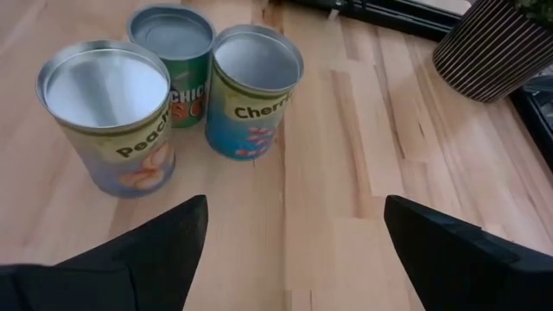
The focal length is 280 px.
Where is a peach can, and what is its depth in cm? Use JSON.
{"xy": [108, 122], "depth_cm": 14.9}
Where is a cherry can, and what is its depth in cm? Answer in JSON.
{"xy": [251, 90], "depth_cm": 19.0}
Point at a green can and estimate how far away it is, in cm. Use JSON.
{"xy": [174, 47], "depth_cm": 21.2}
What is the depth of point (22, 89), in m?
0.248
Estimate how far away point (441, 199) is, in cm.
31.3
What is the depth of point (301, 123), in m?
0.313
